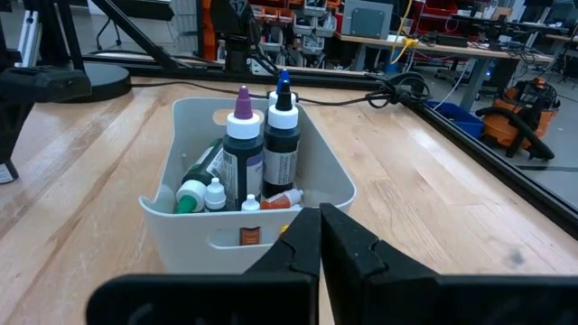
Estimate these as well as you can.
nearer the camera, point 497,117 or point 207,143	Point 207,143
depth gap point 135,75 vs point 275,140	34.1 cm
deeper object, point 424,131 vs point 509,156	Point 509,156
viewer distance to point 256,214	17.4 cm
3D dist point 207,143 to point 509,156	278.8 cm
